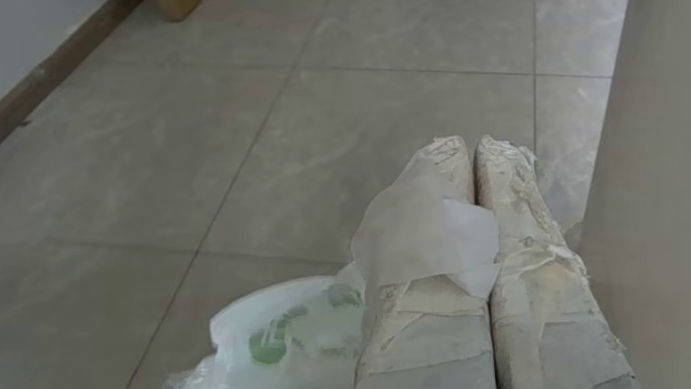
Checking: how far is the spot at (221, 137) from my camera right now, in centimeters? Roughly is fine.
approx. 133cm
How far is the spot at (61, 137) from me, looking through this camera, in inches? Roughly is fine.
approx. 55in
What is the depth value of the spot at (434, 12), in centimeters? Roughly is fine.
approx. 162cm
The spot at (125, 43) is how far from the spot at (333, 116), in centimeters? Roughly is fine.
approx. 73cm
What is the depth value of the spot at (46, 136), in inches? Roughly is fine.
approx. 56in
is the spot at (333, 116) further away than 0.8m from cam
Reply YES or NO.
YES
